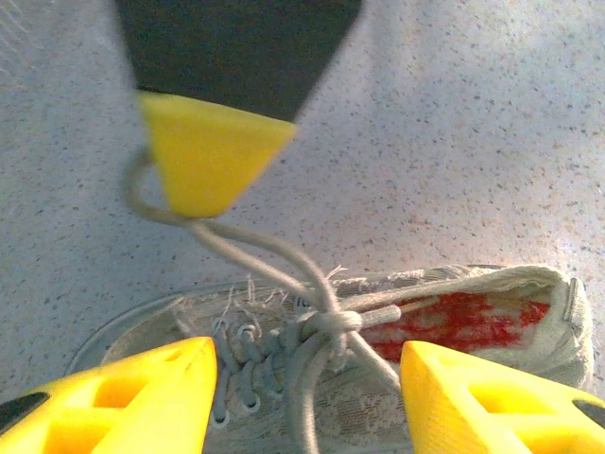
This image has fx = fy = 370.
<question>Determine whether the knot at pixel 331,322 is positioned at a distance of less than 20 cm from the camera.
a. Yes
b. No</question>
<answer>a</answer>
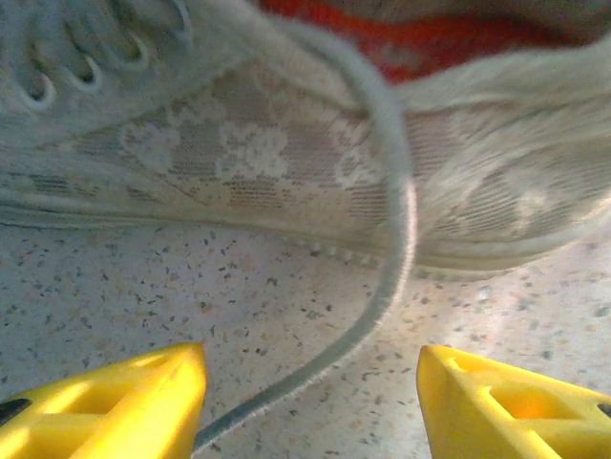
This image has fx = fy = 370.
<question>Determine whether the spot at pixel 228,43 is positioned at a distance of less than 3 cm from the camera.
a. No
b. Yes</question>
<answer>a</answer>
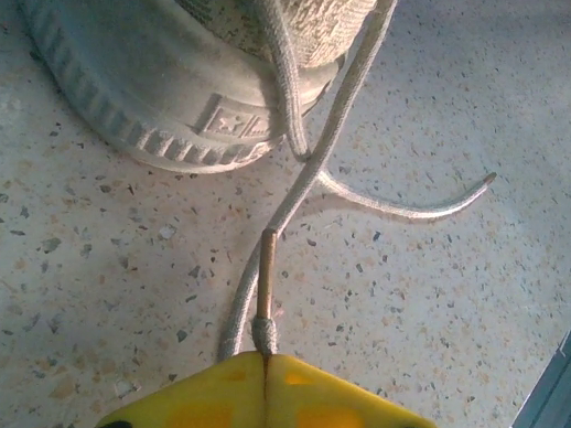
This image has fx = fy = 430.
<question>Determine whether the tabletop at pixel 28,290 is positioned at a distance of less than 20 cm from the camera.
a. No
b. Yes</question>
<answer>b</answer>
